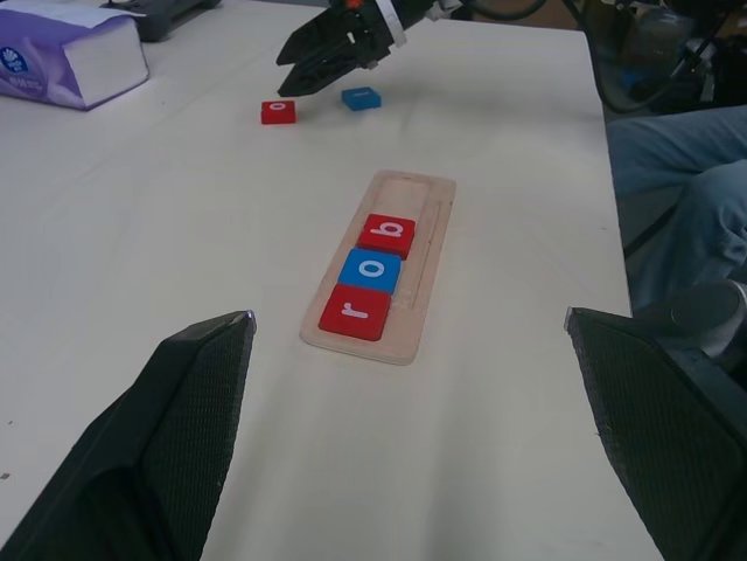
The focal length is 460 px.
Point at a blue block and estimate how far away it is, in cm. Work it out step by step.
Pixel: (361, 99)
Edge pixels: (342, 101), (379, 96)
Apparent span = √((379 − 342)² + (101 − 96)²) = 37 px
True span ≈ 3.1 cm
Distance from the camera = focal length × true span / apparent span = 460 × 3.1 / 37 = 38.5 cm
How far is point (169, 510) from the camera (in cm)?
6.3
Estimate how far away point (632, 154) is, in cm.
93.6
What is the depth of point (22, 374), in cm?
18.9
